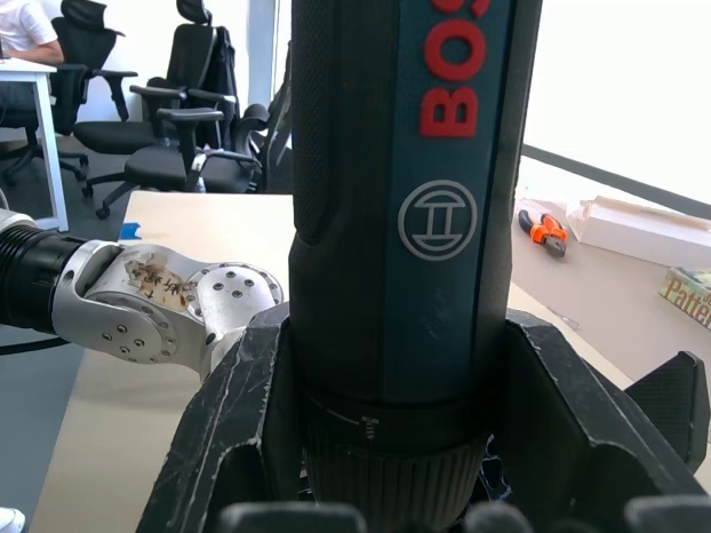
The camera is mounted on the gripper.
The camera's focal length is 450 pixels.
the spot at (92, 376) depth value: 286 mm.
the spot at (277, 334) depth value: 76 mm.
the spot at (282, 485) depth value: 63 mm.
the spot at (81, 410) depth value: 261 mm.
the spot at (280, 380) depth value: 69 mm.
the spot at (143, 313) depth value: 237 mm.
